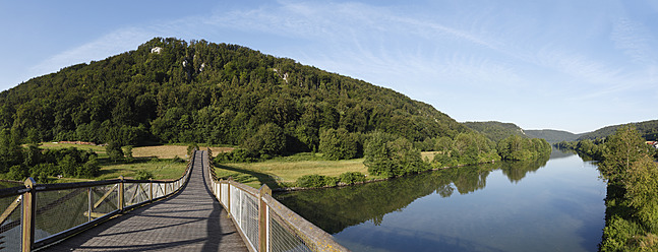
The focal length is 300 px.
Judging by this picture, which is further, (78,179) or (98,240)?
(78,179)

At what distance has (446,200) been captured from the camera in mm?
39406

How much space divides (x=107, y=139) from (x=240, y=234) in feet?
297

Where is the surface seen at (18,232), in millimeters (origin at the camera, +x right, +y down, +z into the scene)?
(-4763, 1632, 4668)

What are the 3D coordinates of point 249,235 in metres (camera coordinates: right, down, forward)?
(-1.50, 2.07, 5.75)

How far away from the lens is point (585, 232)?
82.3 ft

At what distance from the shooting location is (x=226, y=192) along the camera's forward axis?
10.9m

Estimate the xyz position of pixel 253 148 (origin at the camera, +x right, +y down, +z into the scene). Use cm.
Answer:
(-1741, 529, 7031)

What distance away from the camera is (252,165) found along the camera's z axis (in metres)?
63.0

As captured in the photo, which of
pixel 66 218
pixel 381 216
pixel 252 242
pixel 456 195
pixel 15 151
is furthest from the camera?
pixel 15 151

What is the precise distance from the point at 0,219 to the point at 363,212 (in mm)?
31416

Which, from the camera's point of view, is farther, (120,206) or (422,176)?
(422,176)

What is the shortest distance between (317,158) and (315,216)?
147 ft

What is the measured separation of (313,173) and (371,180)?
34.6ft

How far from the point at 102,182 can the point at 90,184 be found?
53 cm

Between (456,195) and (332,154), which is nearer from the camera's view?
(456,195)

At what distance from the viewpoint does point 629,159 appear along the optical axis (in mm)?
32562

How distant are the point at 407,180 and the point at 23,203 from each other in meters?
54.9

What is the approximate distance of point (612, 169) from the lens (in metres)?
32.8

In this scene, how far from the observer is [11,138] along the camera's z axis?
51.4 m

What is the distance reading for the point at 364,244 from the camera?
2388 centimetres

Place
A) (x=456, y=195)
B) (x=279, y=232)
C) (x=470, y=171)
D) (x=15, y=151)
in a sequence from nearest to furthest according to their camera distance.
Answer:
1. (x=279, y=232)
2. (x=456, y=195)
3. (x=15, y=151)
4. (x=470, y=171)

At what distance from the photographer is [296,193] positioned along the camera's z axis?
146ft
